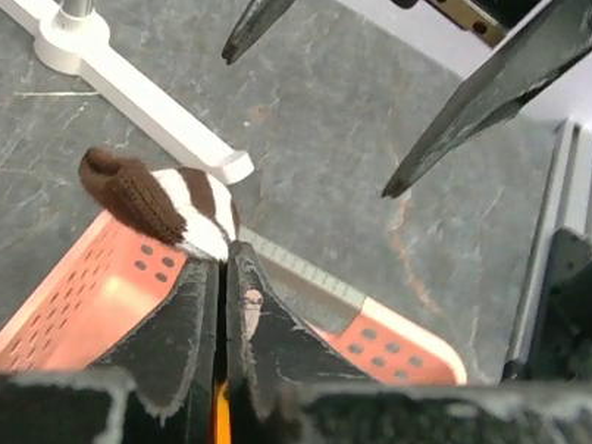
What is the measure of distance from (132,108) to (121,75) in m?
0.029

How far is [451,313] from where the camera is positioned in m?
0.500

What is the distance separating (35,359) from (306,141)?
311 mm

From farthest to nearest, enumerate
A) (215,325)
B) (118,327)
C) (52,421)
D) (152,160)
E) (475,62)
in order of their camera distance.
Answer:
(475,62) > (152,160) > (118,327) > (215,325) > (52,421)

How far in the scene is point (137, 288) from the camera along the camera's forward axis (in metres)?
0.393

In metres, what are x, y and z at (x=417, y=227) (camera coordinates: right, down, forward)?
(0.100, 0.003, 0.546)

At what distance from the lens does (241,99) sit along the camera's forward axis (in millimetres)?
558

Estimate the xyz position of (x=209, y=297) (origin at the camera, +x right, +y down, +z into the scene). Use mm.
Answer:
(-15, 13, 108)

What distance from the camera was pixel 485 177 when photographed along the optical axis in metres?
0.631

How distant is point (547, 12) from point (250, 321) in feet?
0.509

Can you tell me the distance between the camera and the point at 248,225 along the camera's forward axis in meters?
0.471

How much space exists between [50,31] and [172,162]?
144 millimetres

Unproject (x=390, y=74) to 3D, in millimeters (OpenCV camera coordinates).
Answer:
(99, -158, 683)

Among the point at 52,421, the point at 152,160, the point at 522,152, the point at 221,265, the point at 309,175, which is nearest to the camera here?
the point at 52,421

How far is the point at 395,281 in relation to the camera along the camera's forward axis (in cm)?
49.6

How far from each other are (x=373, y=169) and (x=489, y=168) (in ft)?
0.463

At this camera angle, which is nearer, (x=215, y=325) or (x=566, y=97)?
(x=215, y=325)

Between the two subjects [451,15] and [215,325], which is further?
[451,15]

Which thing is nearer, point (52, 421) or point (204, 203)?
point (52, 421)

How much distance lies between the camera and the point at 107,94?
0.488 m

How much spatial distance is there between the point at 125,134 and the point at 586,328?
1.253 feet

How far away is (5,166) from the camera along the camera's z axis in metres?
0.414

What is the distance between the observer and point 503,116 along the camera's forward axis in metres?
0.247
